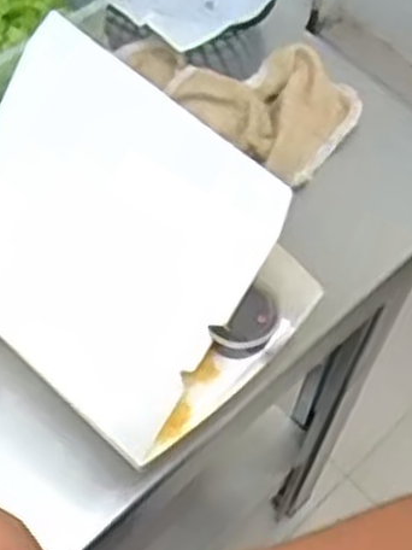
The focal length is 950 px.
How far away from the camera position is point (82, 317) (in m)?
0.498

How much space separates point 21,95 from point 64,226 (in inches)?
2.74

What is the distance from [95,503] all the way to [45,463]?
0.120 ft

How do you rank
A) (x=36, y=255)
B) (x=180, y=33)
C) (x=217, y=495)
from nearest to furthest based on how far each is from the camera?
(x=36, y=255)
(x=180, y=33)
(x=217, y=495)

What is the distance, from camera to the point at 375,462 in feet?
5.531

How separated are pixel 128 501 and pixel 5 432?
0.262 ft

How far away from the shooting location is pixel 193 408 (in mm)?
544

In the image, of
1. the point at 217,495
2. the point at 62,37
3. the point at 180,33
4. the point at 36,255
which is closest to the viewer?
the point at 62,37

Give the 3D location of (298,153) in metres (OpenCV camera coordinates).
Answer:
(0.061, -0.080, 0.624)

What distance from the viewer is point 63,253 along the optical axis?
49.6 cm

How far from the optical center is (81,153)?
1.557ft

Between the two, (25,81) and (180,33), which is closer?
(25,81)

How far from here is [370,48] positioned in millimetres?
1638

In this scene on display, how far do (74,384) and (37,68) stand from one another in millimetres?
164

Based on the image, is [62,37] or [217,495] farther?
[217,495]

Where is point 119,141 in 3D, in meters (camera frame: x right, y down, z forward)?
(-0.042, -0.065, 0.460)

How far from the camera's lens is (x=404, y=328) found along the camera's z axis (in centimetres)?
164.9

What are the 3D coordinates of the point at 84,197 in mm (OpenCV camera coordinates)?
(-61, -40, 482)

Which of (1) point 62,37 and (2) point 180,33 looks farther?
(2) point 180,33

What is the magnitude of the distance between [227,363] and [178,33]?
0.249m

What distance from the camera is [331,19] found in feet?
5.383

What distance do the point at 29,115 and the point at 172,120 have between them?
0.086 metres

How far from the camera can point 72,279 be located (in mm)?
497
